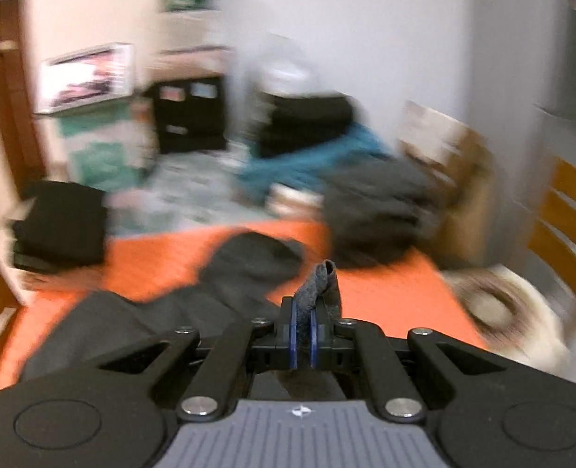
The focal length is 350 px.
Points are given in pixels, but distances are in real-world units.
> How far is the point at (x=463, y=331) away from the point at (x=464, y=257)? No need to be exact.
27 inches.
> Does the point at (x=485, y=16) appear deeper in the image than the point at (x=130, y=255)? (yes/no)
Yes.
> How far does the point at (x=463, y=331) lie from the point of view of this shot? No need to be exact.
19 inches.
